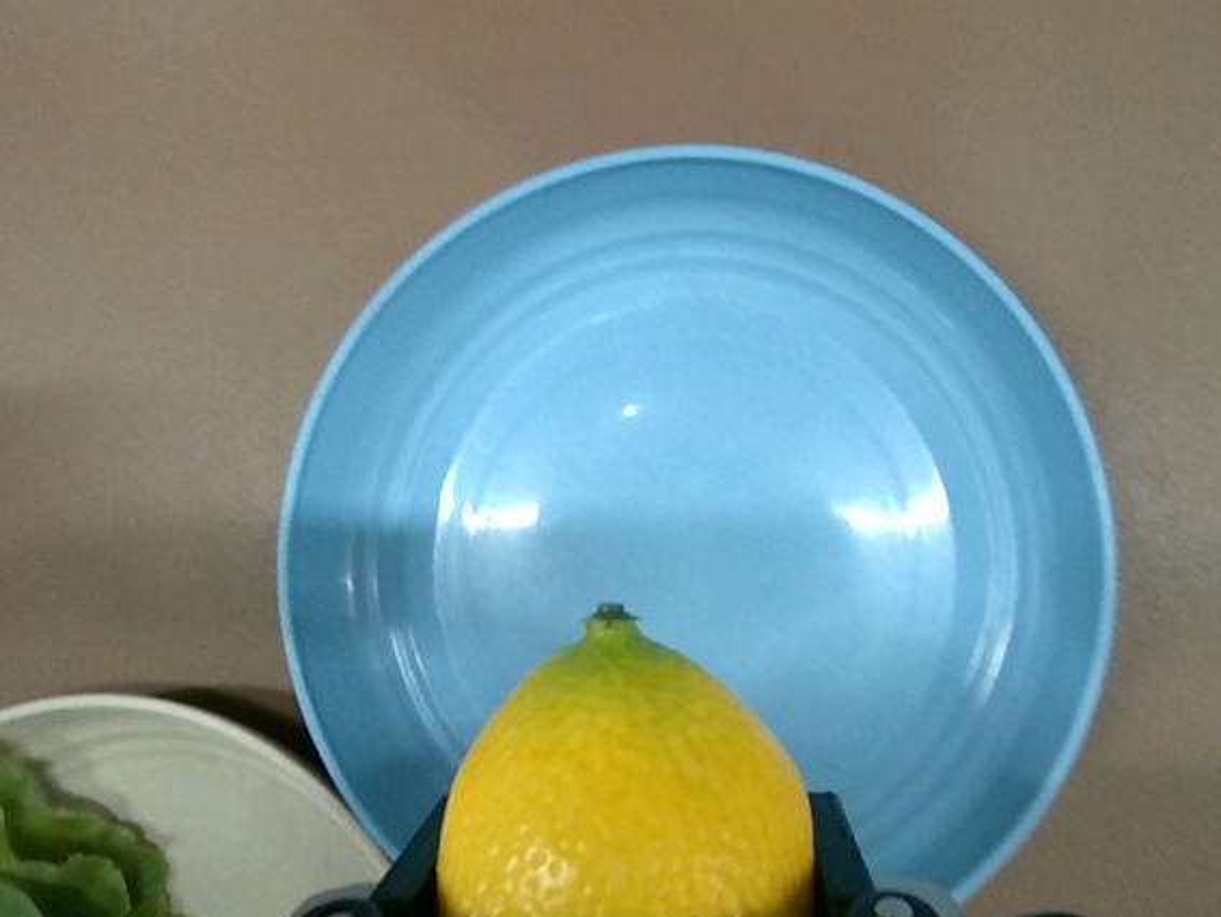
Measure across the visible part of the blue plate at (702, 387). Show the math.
Real size ≈ 19.5 cm
Edges: (289, 479), (1111, 544)
Apparent size = √((1111 - 289)² + (544 - 479)²) = 825 px
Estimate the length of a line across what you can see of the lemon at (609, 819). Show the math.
Real size ≈ 5.3 cm
Edges: (445, 819), (810, 819)
Apparent size = 810 - 445 = 365 px
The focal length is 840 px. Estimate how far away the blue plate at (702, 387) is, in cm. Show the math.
Depth = focal length · real size / apparent size = 840 · 19.5 / 825 = 19.9 cm
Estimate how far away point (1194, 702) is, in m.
0.20
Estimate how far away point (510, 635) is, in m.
0.22
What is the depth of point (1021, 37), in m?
0.21
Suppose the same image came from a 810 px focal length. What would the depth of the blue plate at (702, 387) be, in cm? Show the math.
Depth = focal length · real size / apparent size = 810 · 19.5 / 825 = 19.1 cm
